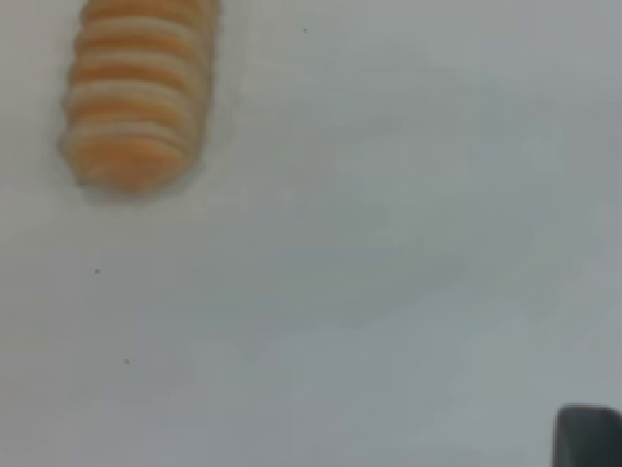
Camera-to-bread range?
0.452 m
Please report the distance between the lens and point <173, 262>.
0.457 m
